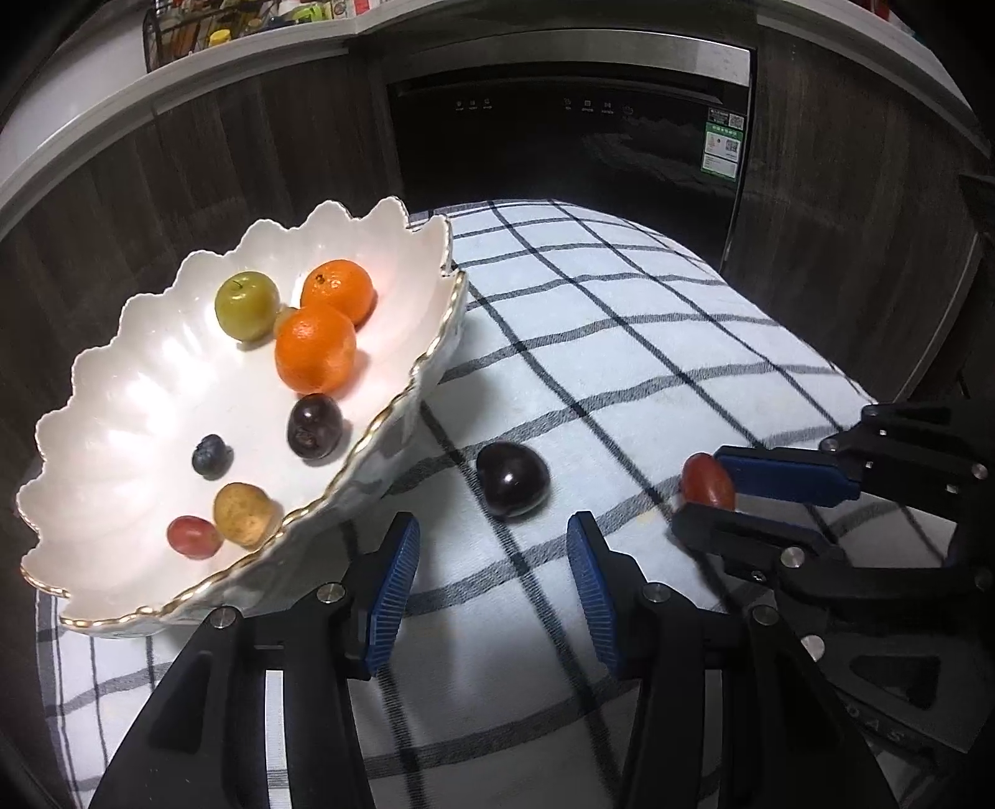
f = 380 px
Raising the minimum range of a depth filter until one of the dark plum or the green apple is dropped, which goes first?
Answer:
the dark plum
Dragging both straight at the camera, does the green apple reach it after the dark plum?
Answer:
yes
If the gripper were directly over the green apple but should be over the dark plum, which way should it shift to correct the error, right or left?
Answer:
right
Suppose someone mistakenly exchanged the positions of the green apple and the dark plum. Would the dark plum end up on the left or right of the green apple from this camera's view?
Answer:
left
